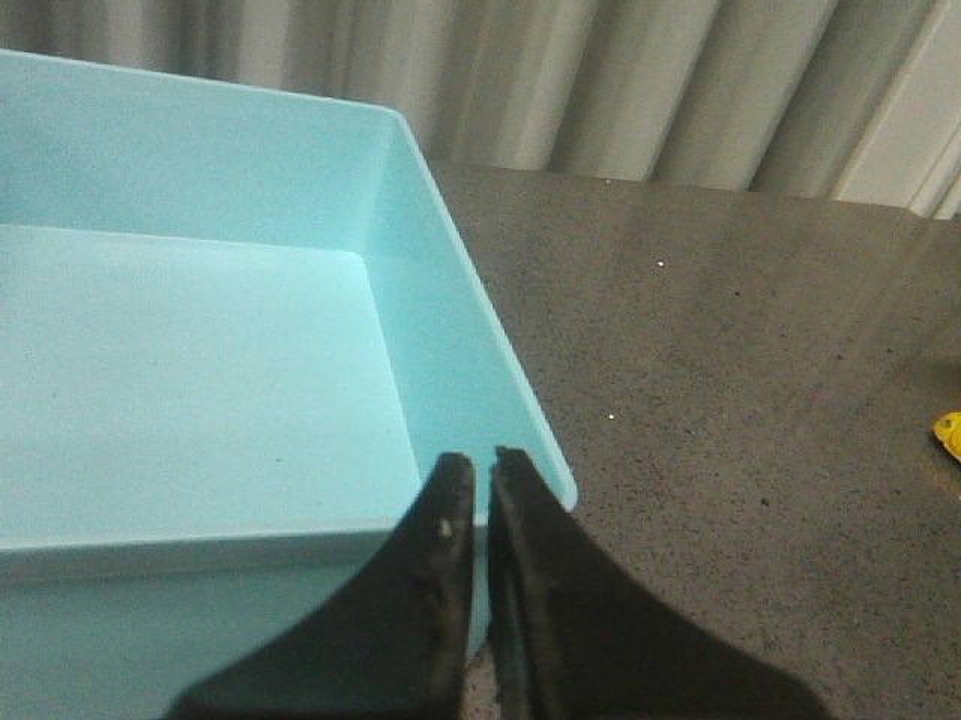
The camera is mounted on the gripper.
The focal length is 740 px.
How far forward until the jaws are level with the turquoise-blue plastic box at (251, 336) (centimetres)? I'd say 28.0 cm.
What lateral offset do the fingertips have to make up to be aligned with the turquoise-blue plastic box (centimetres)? I'd say 12.1 cm to the left.
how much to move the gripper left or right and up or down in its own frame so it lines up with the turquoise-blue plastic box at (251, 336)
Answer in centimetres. It's 12.1 cm to the left and 7.3 cm down in the gripper's frame.
